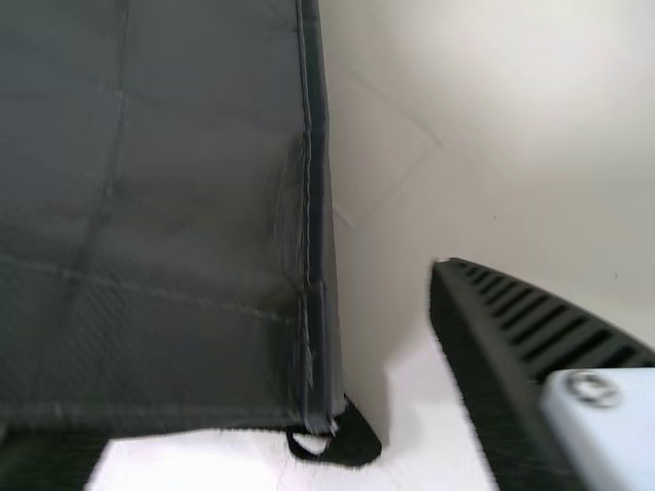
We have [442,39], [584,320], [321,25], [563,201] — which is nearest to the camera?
[584,320]

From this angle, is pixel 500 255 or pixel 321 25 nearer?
pixel 500 255

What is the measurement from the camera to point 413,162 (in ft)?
0.559

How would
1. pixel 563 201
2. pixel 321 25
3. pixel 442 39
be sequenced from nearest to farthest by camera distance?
pixel 563 201 < pixel 442 39 < pixel 321 25

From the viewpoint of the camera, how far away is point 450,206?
16.0 cm

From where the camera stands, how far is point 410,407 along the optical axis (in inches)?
6.14

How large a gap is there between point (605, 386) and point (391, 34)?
0.173 m

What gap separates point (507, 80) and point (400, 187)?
58 mm

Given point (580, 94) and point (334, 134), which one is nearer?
point (580, 94)

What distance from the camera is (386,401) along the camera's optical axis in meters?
0.161

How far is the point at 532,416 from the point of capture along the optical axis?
0.062 meters

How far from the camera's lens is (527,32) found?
15.5 centimetres

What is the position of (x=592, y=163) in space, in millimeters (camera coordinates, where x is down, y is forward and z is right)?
(-28, 138, 92)

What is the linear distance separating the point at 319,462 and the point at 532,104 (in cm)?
16.5

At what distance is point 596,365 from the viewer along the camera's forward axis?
2.73 inches

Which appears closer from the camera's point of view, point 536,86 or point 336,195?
point 536,86

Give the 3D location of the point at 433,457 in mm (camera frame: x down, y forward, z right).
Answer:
(80, 149, 39)

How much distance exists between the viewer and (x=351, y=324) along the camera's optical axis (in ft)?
0.569

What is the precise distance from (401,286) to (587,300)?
65 millimetres

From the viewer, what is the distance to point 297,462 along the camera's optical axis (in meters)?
0.176

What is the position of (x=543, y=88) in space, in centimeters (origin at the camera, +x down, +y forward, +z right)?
(-5.9, 15.0, 8.1)

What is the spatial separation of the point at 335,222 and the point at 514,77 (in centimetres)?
9.3

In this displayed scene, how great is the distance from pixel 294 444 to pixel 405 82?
16.5 cm
